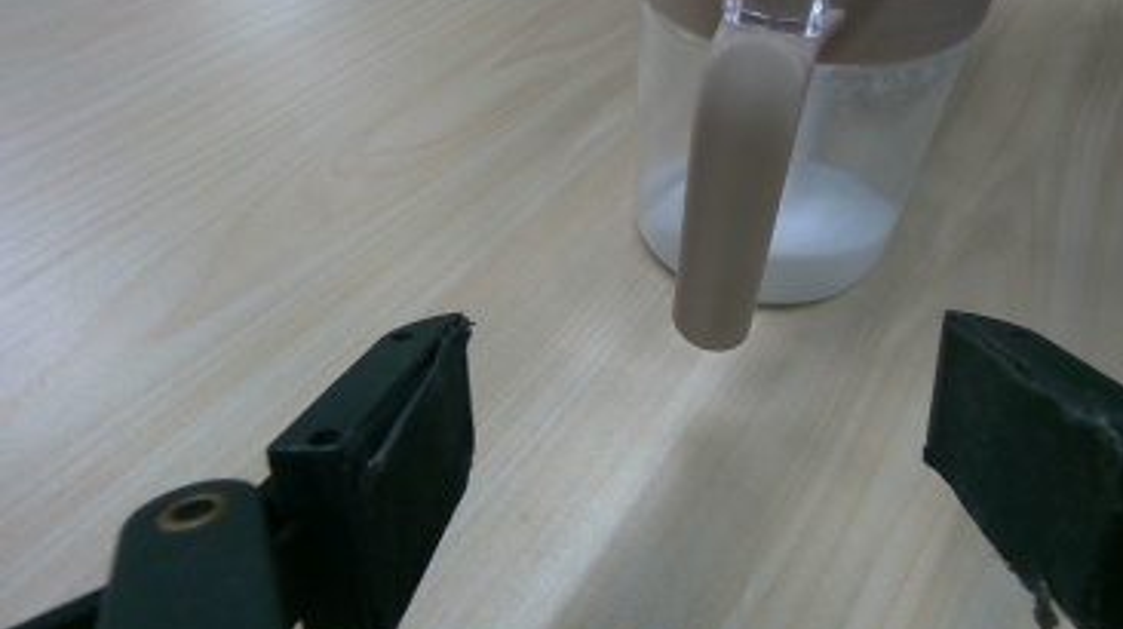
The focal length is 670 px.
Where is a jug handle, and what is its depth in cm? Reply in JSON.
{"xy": [762, 65], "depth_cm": 11.1}
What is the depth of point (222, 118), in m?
0.245
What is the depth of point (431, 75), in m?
0.267
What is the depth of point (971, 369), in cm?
8.6
